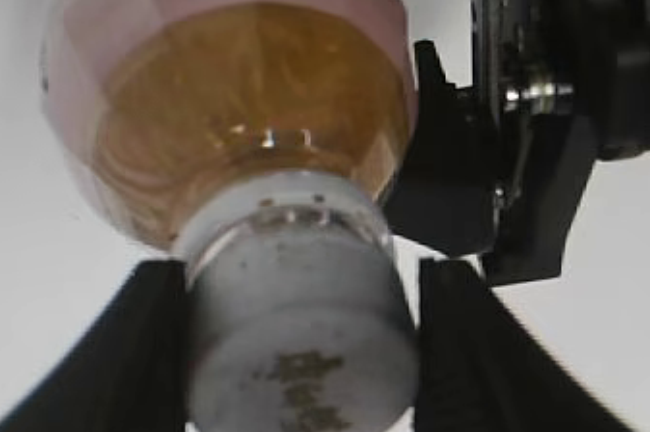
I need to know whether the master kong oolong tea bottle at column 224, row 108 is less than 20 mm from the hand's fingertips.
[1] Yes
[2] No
[2] No

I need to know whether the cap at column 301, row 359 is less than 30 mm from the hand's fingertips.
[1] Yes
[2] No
[1] Yes

